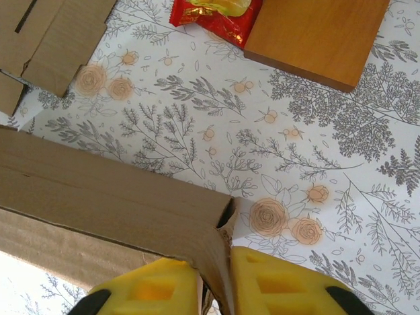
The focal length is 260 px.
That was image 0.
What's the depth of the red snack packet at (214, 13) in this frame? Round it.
28 cm

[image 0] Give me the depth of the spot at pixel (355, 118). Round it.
27 cm

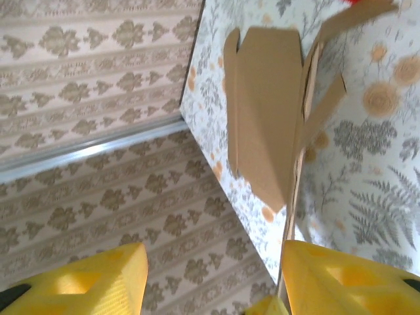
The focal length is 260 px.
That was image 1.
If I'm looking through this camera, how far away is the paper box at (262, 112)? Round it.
49 cm

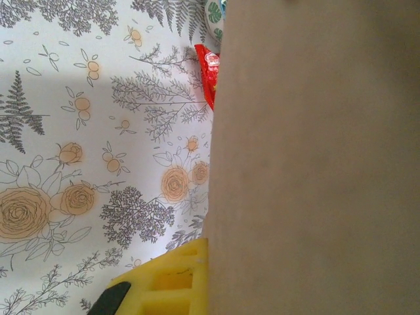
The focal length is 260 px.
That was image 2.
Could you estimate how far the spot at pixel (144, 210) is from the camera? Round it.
27 cm

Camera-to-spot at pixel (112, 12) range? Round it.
25 cm

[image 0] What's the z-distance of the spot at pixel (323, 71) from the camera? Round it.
26 cm

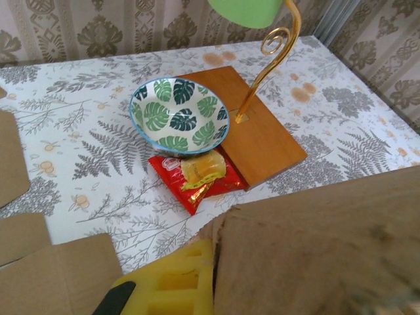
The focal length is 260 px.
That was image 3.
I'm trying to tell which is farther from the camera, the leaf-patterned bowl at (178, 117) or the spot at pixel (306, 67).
the spot at pixel (306, 67)

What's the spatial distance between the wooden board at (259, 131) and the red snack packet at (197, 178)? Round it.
13 cm

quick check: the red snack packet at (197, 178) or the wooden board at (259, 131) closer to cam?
the red snack packet

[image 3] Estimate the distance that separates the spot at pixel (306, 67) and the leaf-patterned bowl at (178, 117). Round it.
35 cm

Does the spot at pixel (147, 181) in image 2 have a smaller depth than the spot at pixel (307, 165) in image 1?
yes

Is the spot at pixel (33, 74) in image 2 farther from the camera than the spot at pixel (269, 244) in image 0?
no

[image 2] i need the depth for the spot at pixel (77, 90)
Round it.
22 cm

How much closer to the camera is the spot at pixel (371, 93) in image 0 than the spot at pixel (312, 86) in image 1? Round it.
10 cm

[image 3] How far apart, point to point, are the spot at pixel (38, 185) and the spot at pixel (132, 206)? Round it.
10 cm

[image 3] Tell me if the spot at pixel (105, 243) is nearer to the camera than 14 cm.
no

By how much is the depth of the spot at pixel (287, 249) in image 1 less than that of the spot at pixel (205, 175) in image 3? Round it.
22 cm

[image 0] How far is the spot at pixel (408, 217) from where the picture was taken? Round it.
25 cm

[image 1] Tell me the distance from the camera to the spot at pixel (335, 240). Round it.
43 cm

